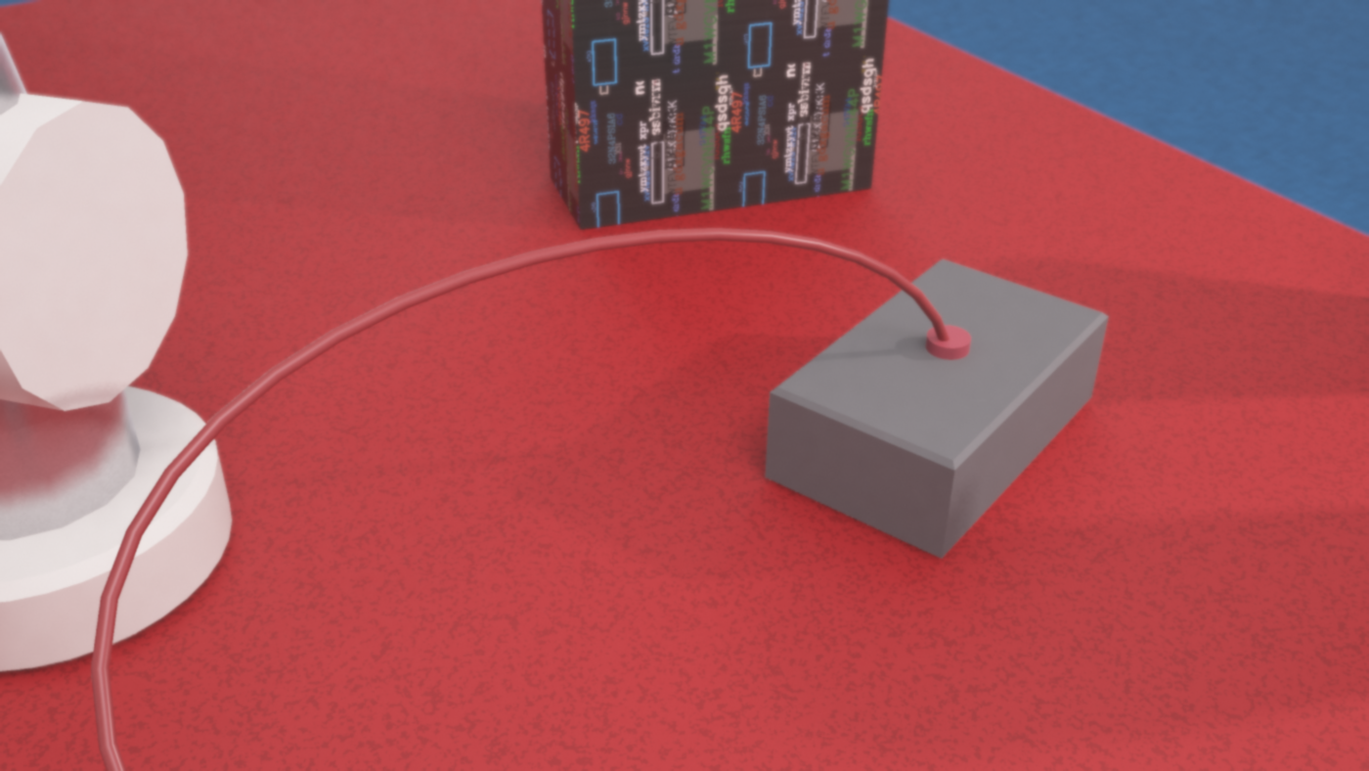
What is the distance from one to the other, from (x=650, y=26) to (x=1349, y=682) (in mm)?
389

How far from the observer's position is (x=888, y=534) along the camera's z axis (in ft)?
1.55

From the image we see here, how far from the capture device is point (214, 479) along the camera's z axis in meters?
0.45

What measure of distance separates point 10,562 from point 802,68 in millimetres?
410

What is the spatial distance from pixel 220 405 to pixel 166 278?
12.8cm

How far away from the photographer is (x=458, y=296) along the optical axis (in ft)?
1.99

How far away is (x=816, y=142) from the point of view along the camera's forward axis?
67.5 cm

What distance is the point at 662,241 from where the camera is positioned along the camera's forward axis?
0.40 m

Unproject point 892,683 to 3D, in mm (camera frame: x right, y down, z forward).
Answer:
(63, 91, 415)

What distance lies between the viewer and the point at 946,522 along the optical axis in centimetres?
45.2

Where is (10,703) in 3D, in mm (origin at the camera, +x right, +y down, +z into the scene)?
(-201, 95, 405)

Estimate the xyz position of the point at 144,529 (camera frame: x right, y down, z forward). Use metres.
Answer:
(-0.126, 0.034, 0.319)

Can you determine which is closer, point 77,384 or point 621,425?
point 77,384

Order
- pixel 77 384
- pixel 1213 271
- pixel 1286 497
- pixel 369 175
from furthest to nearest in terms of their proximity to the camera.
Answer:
pixel 369 175, pixel 1213 271, pixel 1286 497, pixel 77 384

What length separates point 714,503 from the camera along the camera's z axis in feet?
1.60

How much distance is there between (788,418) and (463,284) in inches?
5.93

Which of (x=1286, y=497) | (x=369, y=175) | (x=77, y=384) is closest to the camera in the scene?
(x=77, y=384)

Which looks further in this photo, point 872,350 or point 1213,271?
point 1213,271

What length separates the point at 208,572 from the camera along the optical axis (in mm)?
447

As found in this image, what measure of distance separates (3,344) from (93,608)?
97mm

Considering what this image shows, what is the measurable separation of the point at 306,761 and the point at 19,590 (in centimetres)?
9.9

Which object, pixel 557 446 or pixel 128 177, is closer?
pixel 128 177

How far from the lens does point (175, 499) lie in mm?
430
